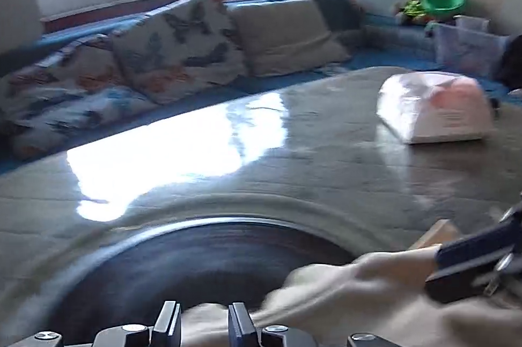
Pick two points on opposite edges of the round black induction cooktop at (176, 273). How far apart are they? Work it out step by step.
Physical size ≈ 19.7 cm
Opposite edges: (59, 296), (334, 243)
Apparent size = sqrt((334 - 59)^2 + (296 - 243)^2) = 280 px
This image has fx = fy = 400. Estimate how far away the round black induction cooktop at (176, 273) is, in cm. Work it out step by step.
Depth = focal length * physical size / apparent size = 400 * 19.7 / 280 = 28.1 cm
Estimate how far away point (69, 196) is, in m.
0.373
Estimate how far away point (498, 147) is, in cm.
36.3
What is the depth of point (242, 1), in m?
1.998
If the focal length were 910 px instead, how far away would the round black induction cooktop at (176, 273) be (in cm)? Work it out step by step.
Depth = focal length * physical size / apparent size = 910 * 19.7 / 280 = 64.0 cm
